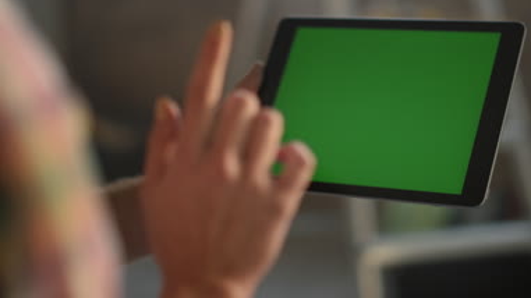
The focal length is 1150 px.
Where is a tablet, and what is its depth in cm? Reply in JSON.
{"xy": [396, 102], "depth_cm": 103.6}
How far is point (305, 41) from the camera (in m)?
1.090
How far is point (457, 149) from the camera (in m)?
0.997
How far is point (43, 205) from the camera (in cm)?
58.7
